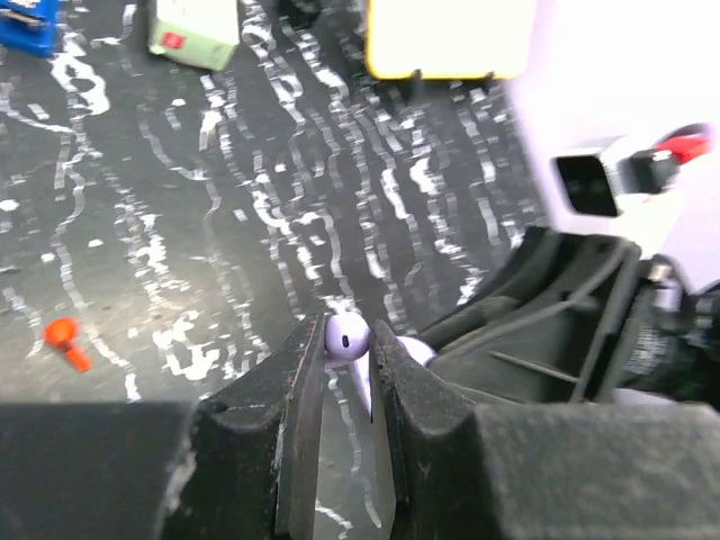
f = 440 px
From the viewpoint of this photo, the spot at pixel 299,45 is 414 mm away.
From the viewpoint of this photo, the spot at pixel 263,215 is 351 mm away.
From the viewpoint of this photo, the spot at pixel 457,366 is 218 mm away.
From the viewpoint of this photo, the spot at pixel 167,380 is 282 mm away.
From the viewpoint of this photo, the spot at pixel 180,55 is 326 mm away.
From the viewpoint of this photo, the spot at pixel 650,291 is 225 mm away.
